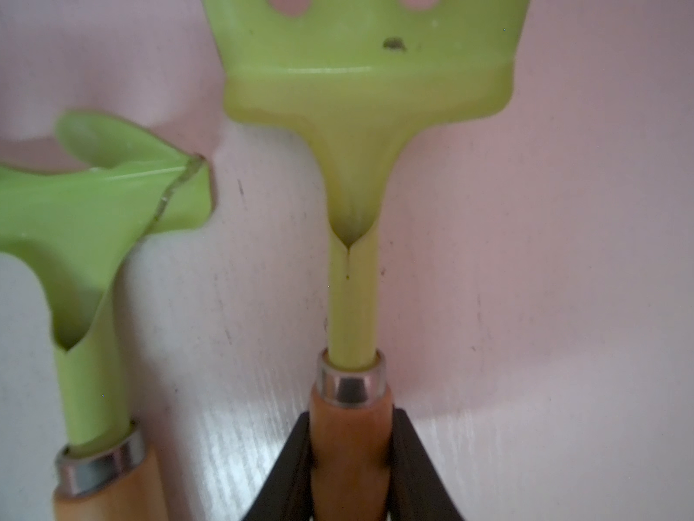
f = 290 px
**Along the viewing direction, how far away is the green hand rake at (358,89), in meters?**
Its depth is about 0.074 meters.

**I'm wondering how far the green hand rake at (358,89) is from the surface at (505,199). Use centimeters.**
It's about 5.9 centimeters.

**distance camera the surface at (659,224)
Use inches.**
It's 4.0 inches away.

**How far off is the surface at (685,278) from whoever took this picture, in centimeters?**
About 10.5 centimeters from the camera.

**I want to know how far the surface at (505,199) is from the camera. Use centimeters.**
About 9.6 centimeters from the camera.

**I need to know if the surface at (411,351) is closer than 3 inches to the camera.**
no

